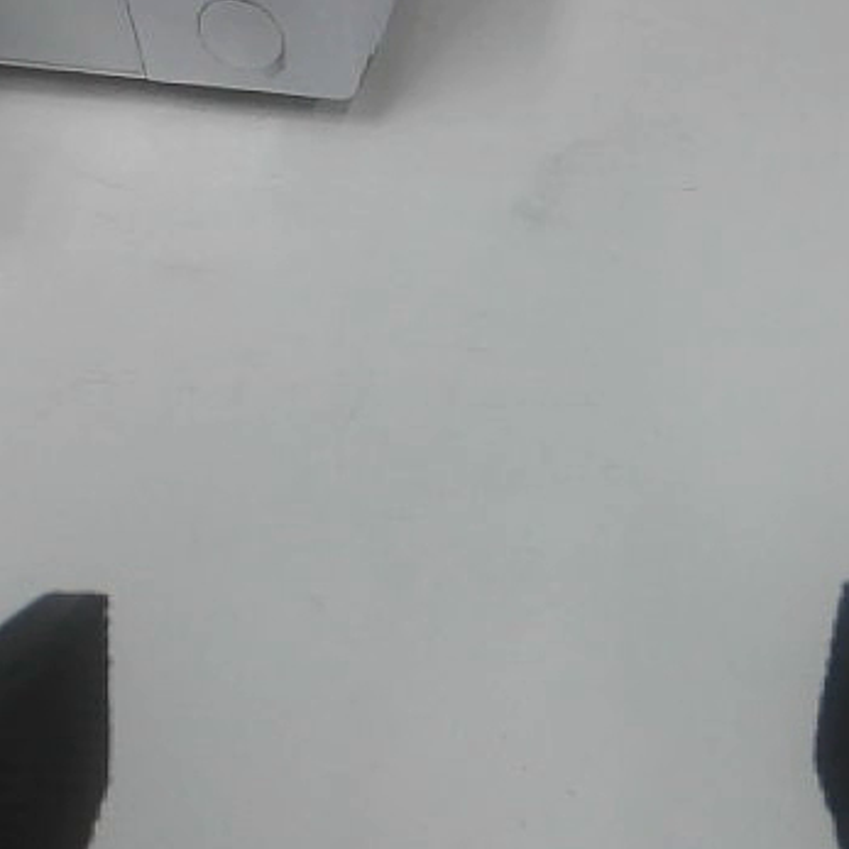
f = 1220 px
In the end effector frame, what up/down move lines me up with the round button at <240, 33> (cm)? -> Up 1.8 cm
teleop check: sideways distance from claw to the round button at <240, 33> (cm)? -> Left 8.4 cm
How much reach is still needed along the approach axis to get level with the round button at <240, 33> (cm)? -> 41.7 cm
